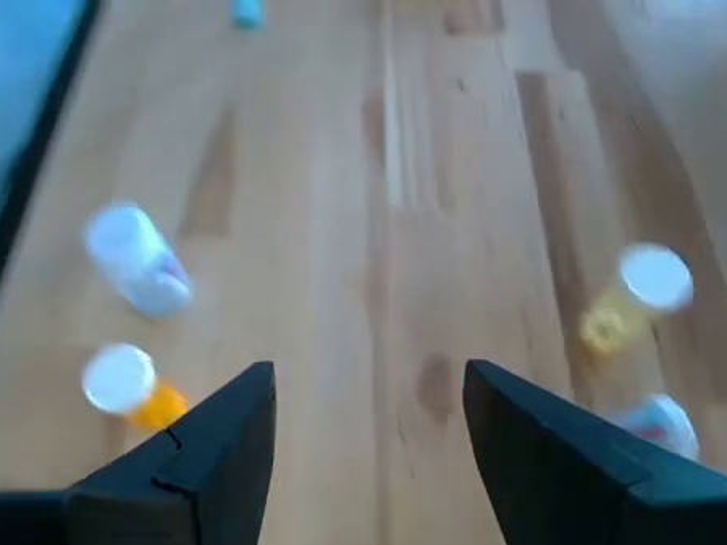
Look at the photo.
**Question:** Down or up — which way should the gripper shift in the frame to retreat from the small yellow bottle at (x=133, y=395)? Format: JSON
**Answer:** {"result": "up"}

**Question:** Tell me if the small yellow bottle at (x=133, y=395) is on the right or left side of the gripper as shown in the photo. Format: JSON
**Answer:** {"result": "left"}

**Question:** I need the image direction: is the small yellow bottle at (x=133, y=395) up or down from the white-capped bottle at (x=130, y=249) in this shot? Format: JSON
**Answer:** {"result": "down"}

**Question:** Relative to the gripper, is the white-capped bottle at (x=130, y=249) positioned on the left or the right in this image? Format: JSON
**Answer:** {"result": "left"}

